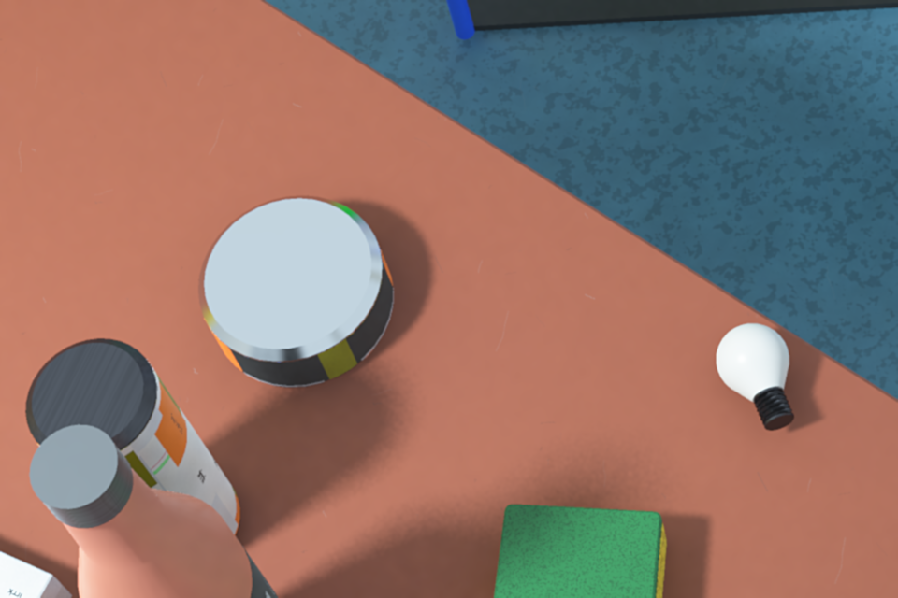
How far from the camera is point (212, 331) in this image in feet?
3.05

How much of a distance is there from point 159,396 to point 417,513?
0.15 metres

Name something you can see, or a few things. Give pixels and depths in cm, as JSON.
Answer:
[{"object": "bulb", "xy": [758, 371], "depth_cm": 88.1}]

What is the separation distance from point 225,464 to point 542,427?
143mm

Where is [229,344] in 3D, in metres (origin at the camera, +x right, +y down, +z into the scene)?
(-0.097, 0.020, 0.925)

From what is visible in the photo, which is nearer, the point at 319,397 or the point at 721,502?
the point at 721,502

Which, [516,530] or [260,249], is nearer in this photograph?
[516,530]

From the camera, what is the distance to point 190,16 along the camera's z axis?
41.63 inches

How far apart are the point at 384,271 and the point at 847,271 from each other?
796 mm

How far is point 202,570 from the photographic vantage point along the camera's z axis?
74.1 cm

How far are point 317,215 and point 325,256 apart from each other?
0.88 inches

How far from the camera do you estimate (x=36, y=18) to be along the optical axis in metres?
1.07

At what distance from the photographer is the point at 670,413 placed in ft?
2.98

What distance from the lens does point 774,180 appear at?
170.5 cm

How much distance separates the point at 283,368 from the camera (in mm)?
924

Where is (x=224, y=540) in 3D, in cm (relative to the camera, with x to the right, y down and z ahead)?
(-8.1, 8.8, 75.7)

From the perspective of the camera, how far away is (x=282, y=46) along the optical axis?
103.8 centimetres
